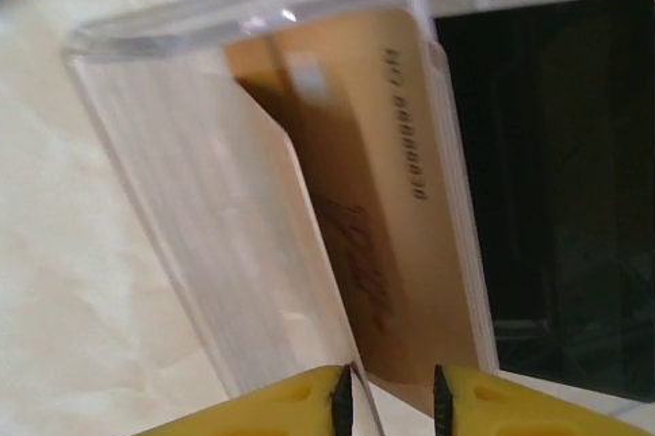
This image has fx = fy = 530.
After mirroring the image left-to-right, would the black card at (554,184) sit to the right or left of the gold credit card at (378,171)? Left
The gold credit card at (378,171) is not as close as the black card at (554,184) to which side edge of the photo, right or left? Right
